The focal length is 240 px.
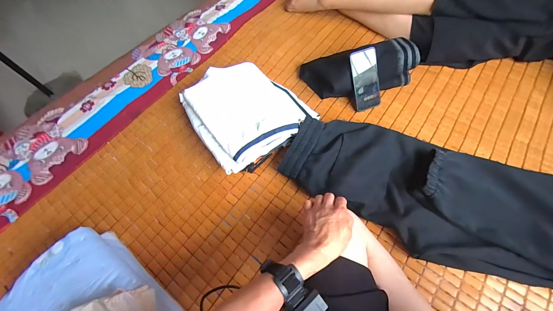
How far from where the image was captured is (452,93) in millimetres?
743

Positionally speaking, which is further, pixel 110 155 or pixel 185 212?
pixel 110 155

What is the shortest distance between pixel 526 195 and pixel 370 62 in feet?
1.561

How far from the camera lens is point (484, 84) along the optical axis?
755mm

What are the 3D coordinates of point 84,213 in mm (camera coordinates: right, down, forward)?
(-491, 149, 621)

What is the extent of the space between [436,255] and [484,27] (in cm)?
69.8

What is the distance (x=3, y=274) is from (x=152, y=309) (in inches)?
18.35

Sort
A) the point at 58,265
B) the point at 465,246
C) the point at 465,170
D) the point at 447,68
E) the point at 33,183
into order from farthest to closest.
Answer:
the point at 447,68 > the point at 33,183 > the point at 465,170 > the point at 465,246 > the point at 58,265

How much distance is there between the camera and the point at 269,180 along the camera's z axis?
627mm

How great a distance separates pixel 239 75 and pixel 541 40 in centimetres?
89.1

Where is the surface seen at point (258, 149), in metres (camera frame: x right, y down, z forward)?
(-0.044, -0.015, 0.579)

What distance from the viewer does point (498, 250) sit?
502mm

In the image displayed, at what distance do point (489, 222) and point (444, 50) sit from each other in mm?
564

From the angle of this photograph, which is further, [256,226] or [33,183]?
[33,183]

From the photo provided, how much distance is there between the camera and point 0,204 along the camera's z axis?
0.633 meters

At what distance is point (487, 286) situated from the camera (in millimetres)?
497

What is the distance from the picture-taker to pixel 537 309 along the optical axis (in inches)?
18.76

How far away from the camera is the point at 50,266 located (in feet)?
1.450

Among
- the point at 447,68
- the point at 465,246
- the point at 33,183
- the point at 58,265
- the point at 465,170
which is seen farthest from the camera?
the point at 447,68

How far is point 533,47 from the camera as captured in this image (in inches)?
29.00

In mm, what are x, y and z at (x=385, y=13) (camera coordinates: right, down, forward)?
(359, -467, 801)

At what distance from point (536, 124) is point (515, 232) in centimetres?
37.7

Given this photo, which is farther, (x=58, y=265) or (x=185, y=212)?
(x=185, y=212)
